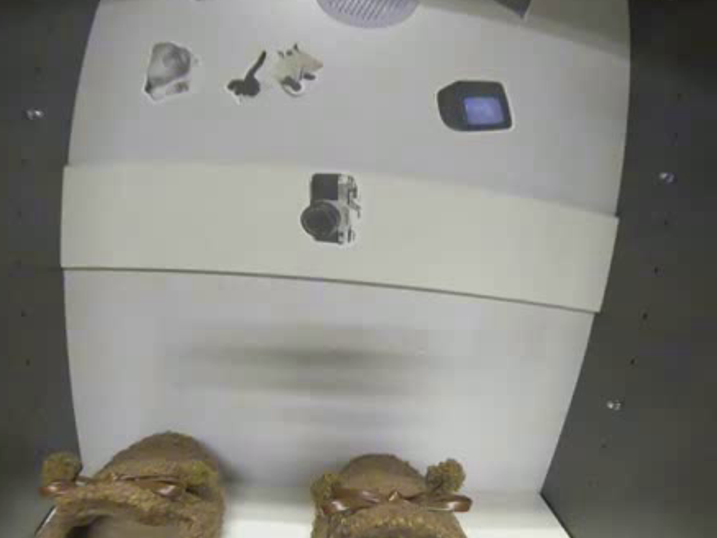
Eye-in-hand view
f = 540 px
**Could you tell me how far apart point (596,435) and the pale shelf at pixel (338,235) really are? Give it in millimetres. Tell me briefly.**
From point (596,435) to the pale shelf at pixel (338,235) it is 207mm.

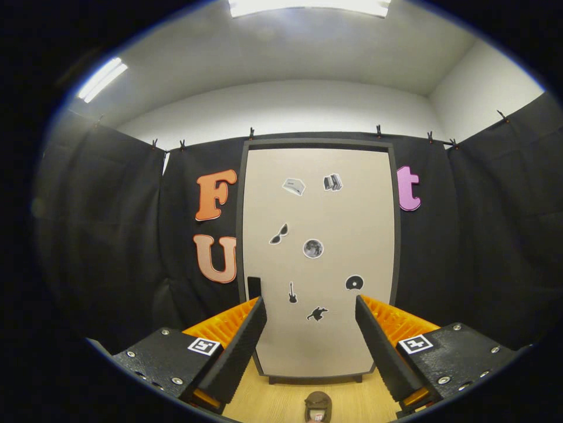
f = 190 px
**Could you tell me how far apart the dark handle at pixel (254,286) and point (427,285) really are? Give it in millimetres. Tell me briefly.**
From the dark handle at pixel (254,286) to point (427,285) it is 953mm.

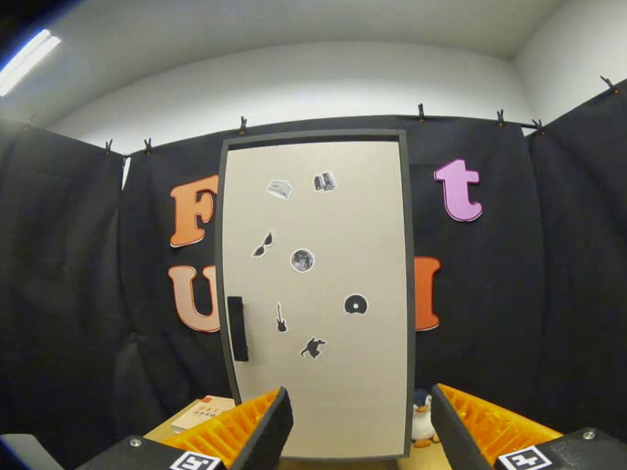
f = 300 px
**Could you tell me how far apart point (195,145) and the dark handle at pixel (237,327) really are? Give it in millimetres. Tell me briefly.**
From point (195,145) to the dark handle at pixel (237,327) it is 1098mm.

